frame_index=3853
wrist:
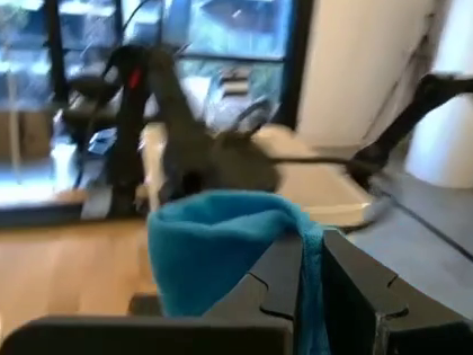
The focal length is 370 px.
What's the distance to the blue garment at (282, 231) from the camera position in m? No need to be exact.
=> 0.1 m
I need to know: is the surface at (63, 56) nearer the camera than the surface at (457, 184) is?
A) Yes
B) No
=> A
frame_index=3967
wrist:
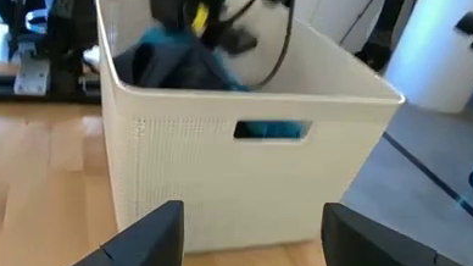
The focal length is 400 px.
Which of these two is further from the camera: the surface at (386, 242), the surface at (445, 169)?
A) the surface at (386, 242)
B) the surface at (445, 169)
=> B
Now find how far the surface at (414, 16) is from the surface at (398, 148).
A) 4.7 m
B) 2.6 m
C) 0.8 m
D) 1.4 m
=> D
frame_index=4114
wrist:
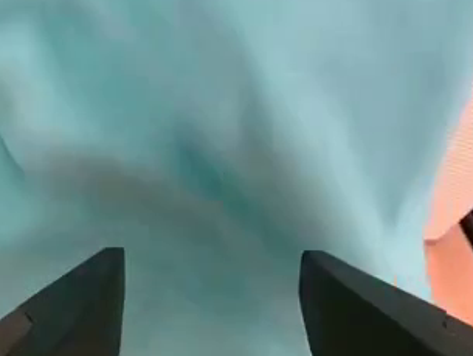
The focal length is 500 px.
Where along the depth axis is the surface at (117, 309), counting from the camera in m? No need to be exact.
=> 0.1 m
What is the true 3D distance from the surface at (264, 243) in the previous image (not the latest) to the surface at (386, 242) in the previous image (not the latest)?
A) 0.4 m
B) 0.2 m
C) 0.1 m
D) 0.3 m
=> A
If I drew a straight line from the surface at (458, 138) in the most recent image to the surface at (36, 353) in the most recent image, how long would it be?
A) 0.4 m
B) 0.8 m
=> A
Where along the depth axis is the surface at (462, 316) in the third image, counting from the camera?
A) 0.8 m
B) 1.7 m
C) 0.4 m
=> C
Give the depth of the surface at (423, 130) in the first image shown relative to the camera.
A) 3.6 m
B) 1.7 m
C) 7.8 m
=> A
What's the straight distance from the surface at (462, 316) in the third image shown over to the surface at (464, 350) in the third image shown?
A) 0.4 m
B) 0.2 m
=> A
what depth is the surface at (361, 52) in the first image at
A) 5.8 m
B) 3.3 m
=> B
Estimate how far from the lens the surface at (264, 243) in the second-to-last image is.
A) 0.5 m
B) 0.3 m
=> A
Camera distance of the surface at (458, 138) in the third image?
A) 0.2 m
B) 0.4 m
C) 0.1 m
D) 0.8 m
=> B
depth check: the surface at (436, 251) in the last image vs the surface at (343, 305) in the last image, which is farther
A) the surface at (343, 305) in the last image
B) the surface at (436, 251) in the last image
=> B
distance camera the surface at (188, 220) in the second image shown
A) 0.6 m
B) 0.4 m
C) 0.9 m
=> B
